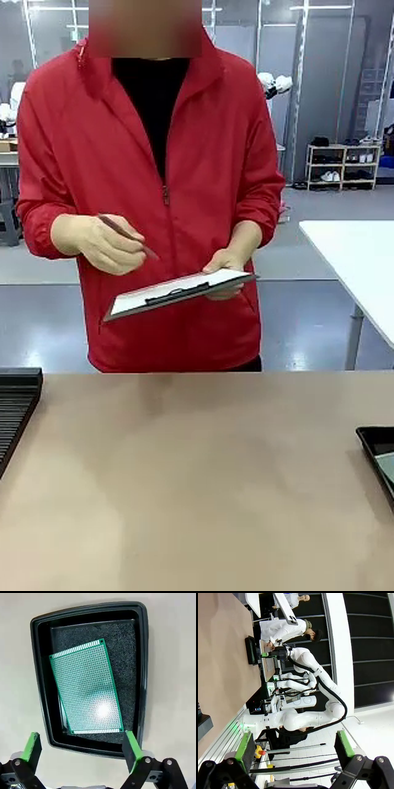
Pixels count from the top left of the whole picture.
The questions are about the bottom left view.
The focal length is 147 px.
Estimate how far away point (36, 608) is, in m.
0.187
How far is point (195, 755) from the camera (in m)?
0.159
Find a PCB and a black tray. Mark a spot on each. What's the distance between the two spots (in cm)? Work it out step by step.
PCB: at (86, 688), depth ≈ 18.9 cm
Black tray: at (38, 675), depth ≈ 18.7 cm
Difference across the image ≈ 6.5 cm
Depth difference = 18.9 - 18.7 = 0.2 cm
Straight-line distance = sqrt(difference across the image^2 + depth difference^2) = sqrt(6.5^2 + 0.2^2) = 6.5 cm
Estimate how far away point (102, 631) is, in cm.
16.2
